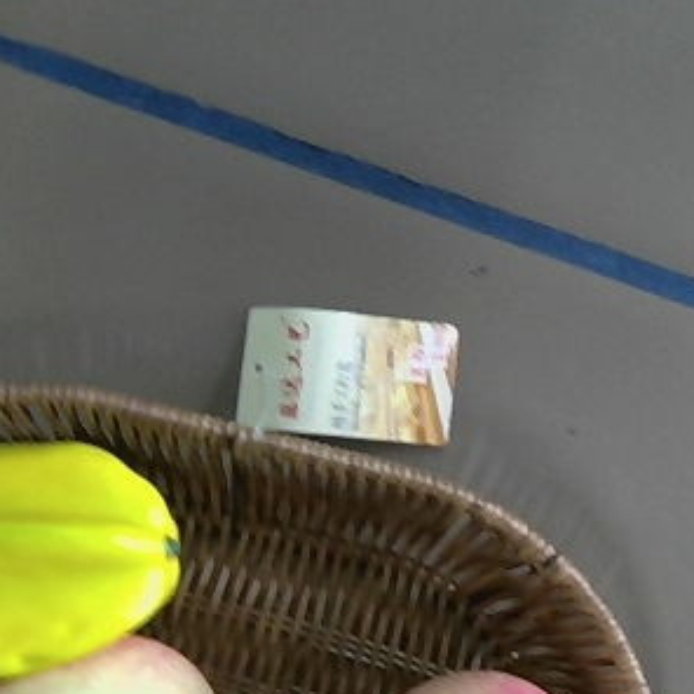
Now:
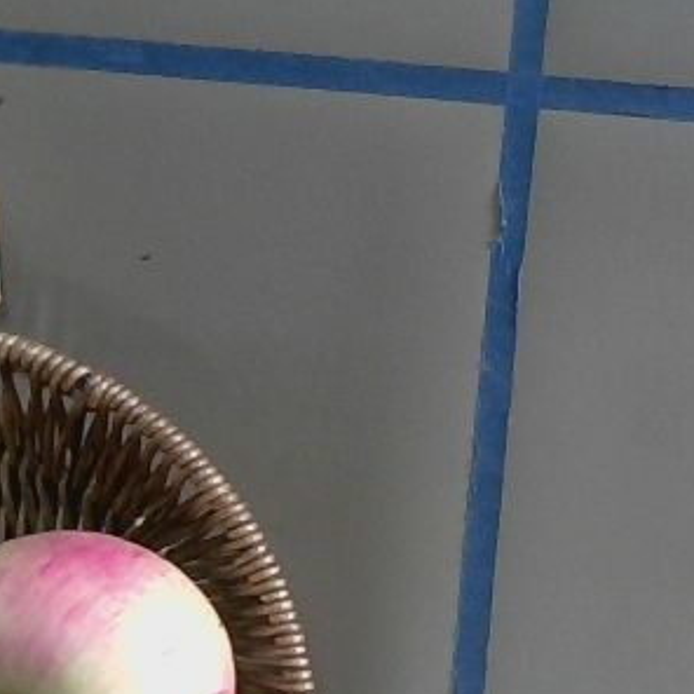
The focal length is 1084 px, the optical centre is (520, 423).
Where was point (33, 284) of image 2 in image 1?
[477, 434]
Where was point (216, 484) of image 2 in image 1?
[633, 668]
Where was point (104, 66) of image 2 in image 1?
[579, 263]
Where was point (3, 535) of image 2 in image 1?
[398, 634]
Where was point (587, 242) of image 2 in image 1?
out of view
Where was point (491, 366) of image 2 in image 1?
out of view
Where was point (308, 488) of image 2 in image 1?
[655, 655]
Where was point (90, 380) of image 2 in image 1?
[555, 561]
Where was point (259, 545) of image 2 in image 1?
out of view
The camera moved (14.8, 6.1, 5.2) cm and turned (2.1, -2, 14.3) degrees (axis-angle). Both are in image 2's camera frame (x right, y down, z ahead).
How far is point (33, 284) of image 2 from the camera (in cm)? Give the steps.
Match in image 1: (477, 434)
Lens distortion: small
Without the rotation = (477, 434) rotated by (-2.1, 2, -14.3) degrees = (523, 479)
Parallax in x = 523 - 33 = 490 px
Pixels from centre = 523 - 520 = 3 px
Depth = (focal length × move right - pixels from centre × move ahead) / parallax = (1084 × 14.8 - 3 × 5.2) / 490 = (16043.2 - 15.6) / 490 = 16027.6 / 490 = 32.7 cm
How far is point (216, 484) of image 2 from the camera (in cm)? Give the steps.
Match in image 1: (633, 668)
Lens distortion: small
Without the rotation = (633, 668) rotated by (-2.1, 2, -14.3) degrees = (735, 670)
Parallax in x = 735 - 216 = 519 px
Pixels from centre = 735 - 520 = 215 px
Depth = (focal length × move right - pixels from centre × move ahead) / parallax = (1084 × 14.8 - 215 × 5.2) / 519 = (16043.2 - 1118) / 519 = 14925.2 / 519 = 28.8 cm
